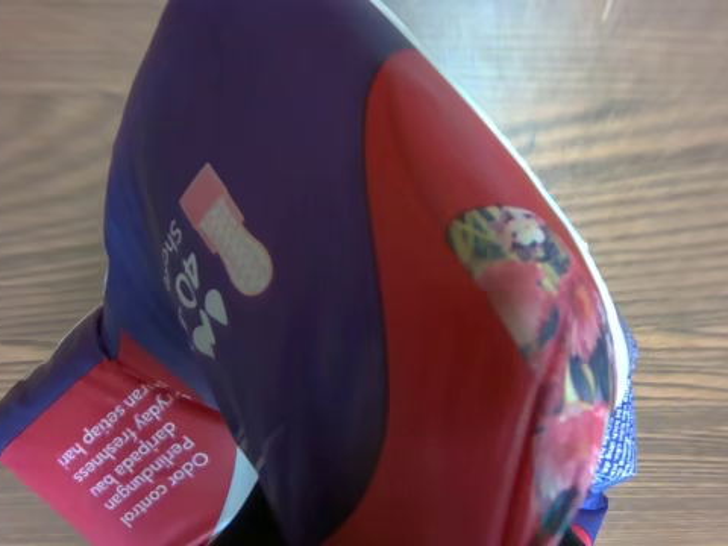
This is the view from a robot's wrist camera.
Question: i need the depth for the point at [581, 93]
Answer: 22.8 cm

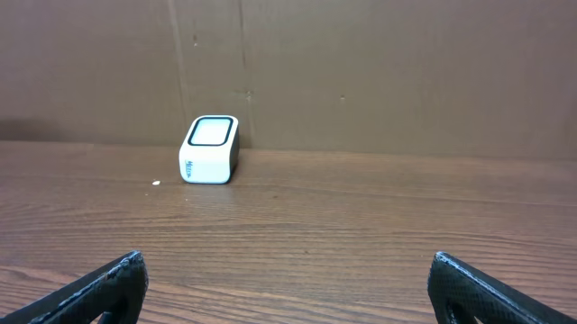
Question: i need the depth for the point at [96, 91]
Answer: 66.5 cm

